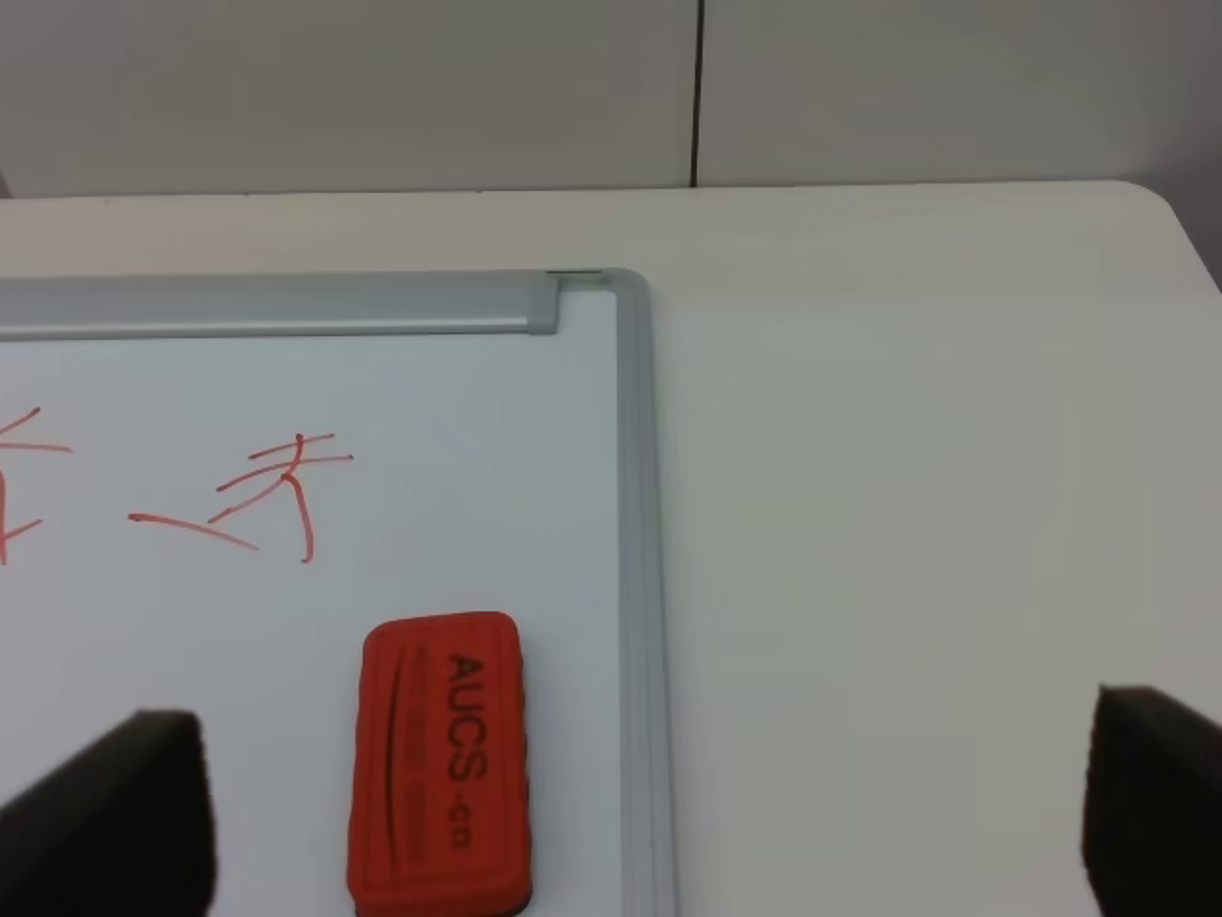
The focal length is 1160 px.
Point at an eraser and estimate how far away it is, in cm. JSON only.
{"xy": [438, 753], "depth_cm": 38.3}
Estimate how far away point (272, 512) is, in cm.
48.0
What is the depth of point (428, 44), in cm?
57.8
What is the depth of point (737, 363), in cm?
54.2
